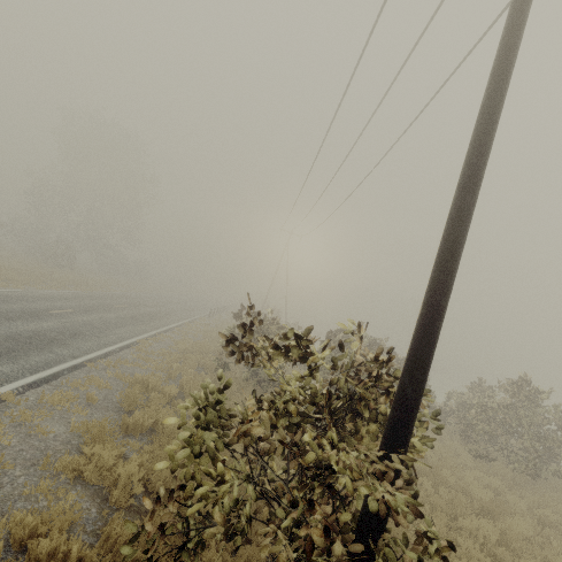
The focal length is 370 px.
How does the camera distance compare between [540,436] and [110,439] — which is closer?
[110,439]

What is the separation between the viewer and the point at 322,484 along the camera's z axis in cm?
312

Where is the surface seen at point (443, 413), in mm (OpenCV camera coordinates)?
(8148, 6533, 18720)

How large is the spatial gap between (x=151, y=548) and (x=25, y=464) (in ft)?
11.7

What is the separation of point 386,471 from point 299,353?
146 centimetres

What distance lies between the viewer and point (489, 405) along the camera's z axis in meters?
15.7

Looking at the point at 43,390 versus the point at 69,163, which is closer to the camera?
the point at 43,390

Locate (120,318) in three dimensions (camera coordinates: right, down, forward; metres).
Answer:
(-8.42, 1.90, 19.86)

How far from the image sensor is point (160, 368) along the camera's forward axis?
45.0 feet

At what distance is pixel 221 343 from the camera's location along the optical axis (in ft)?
48.5

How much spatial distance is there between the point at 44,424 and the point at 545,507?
1340cm

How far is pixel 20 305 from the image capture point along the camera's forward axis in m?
15.8

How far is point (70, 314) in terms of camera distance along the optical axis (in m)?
17.0

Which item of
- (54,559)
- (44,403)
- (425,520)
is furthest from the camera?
(44,403)

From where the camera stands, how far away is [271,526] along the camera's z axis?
3895 millimetres

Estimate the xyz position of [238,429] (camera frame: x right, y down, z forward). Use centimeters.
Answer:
(-44, 155, 405)

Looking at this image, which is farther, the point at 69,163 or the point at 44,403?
the point at 69,163

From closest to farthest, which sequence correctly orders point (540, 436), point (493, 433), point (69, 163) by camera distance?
point (540, 436)
point (493, 433)
point (69, 163)

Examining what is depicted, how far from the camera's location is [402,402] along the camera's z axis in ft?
12.8
